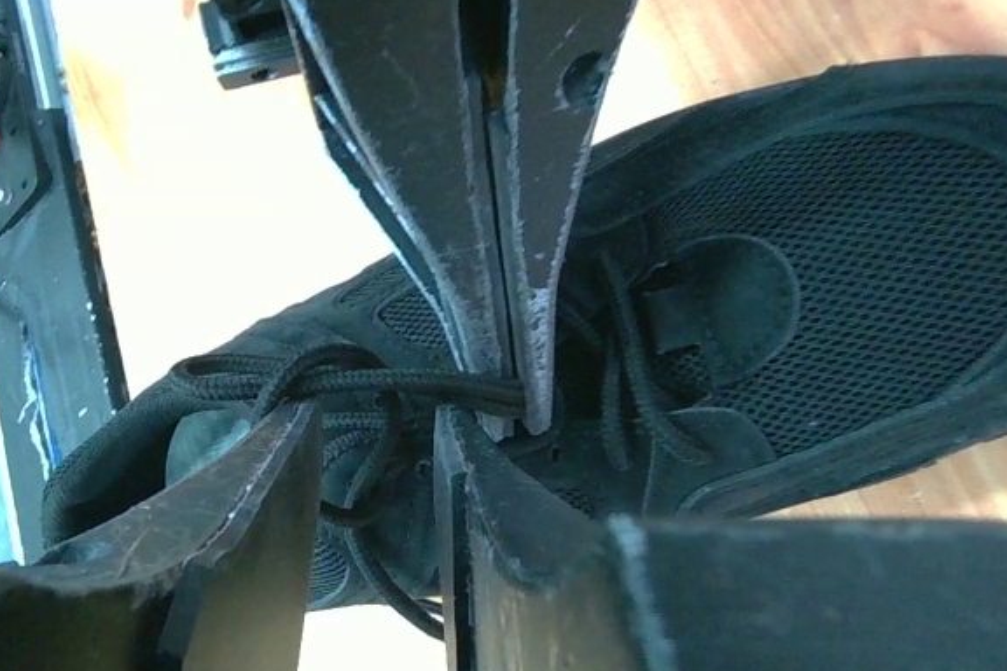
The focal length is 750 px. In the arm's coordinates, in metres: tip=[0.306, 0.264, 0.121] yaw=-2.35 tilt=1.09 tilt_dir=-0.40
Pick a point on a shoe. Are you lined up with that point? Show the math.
Shoe: pixel (857, 275)
Going straight down, the gripper lands at: (407, 413)
Offset right in the image ≈ 0.081 m
Offset up in the image ≈ 0.025 m
Image right, in the arm's axes = (cos(yaw), sin(yaw)) = (cos(-2.35), sin(-2.35)) = (-0.703, -0.711)
Image up, in the arm's axes = (-sin(yaw), cos(yaw)) = (0.711, -0.703)
Move = offset right · image right + offset up · image up = 0.081 · (-0.703, -0.711) + 0.025 · (0.711, -0.703) = (-0.039, -0.075) m
New position = tip + move = (0.306, 0.264) + (-0.039, -0.075) = (0.267, 0.189) m
Length of the move = √((-0.039)² + (-0.075)²) = 0.085 m
Lined up (within 0.02 m)? 0.085 ≥ 0.02, so no
